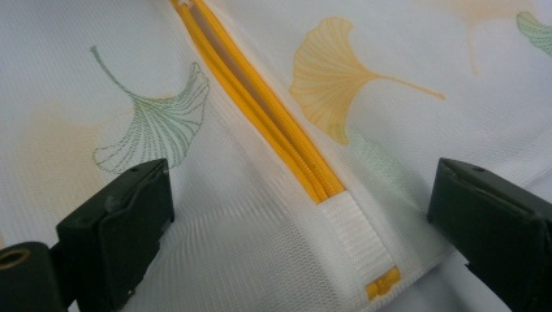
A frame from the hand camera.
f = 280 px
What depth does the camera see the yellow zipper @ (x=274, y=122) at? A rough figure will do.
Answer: 4 inches.
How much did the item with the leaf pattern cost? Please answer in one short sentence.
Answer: The price of the item cannot be determined from the photo.
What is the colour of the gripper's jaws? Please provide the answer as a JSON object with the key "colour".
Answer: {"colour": "black"}
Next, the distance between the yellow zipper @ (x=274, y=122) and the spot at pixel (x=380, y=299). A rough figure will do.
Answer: 3 inches.
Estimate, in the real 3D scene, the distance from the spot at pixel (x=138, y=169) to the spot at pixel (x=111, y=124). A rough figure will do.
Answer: 2 inches.
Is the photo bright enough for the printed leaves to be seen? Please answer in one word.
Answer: Yes
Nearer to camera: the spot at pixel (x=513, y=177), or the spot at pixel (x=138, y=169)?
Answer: The spot at pixel (x=138, y=169).
